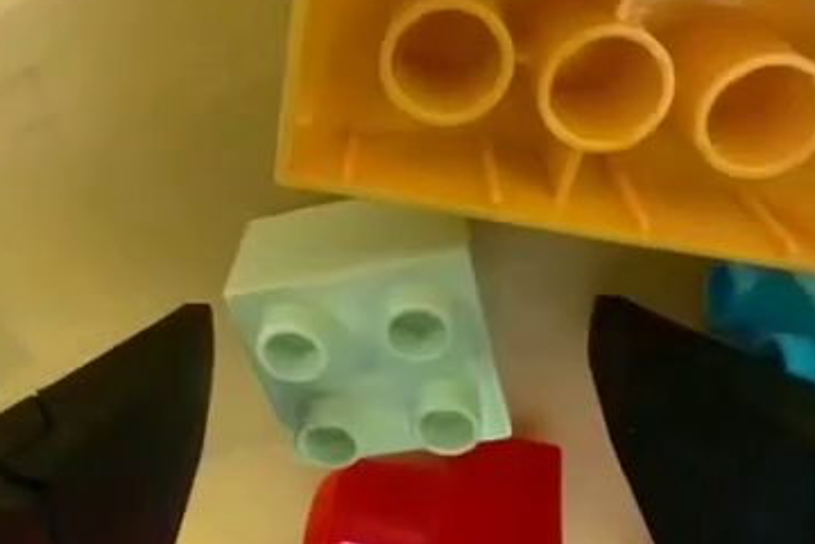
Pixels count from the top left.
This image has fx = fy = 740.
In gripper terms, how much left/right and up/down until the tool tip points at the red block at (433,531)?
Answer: Slide 0.2 in right and 1.2 in down.
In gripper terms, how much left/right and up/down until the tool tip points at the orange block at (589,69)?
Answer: Slide 0.7 in right and 1.7 in up.
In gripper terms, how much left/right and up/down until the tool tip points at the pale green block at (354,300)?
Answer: Slide 0.3 in left and 0.5 in up.
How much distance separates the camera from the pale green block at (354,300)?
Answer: Its depth is about 3.7 in.
